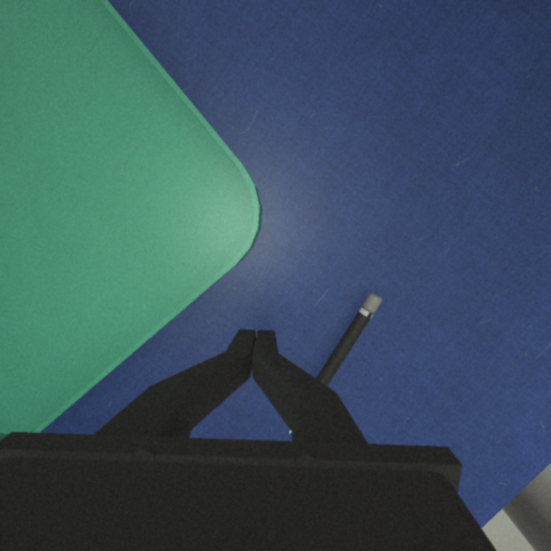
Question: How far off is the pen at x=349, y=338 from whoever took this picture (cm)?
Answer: Maybe 14.7 cm.

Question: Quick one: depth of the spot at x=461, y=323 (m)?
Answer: 0.151 m.

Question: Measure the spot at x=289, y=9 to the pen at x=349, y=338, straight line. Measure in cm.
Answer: Best guess: 16.5 cm.

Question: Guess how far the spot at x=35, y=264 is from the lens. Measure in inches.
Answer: The camera is 6.0 in from the spot at x=35, y=264.

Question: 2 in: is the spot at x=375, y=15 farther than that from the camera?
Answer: yes

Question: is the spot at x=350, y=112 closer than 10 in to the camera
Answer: yes

